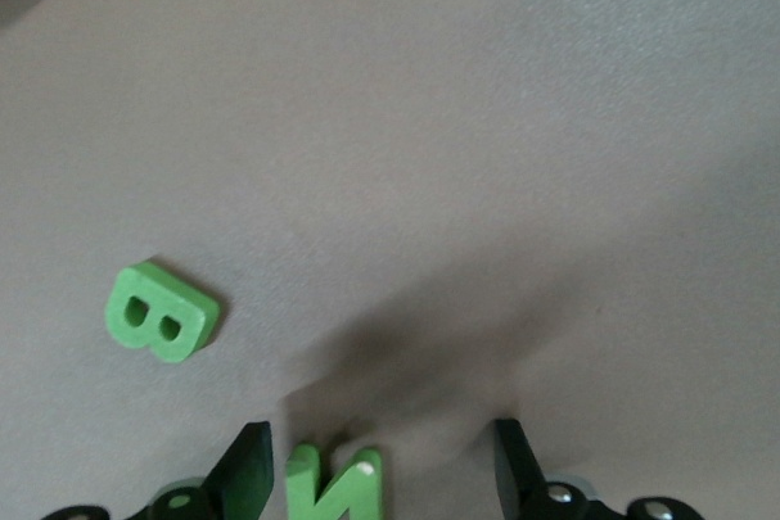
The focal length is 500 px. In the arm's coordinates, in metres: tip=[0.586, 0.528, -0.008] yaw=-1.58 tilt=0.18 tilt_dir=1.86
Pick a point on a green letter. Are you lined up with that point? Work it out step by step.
Green letter: pixel (355, 489)
Spot straight below the gripper: (381, 438)
Gap right in the picture ≈ -0.005 m
Gap up in the picture ≈ -0.009 m
Picture right, in the arm's axes = (cos(yaw), sin(yaw)) = (cos(-1.58), sin(-1.58)) = (-0.009, -1.000)
Picture up, in the arm's axes = (-sin(yaw), cos(yaw)) = (1.000, -0.009)
Move = gap right · picture right + gap up · picture up = -0.005 · (-0.009, -1.000) + (-0.009) · (1.000, -0.009) = (-0.009, 0.005) m
New position = tip + move = (0.586, 0.528) + (-0.009, 0.005) = (0.577, 0.533) m
Distance to move = √((-0.009)² + 0.005²) = 0.010 m
Lined up (within 0.02 m)? 0.010 < 0.02, so yes
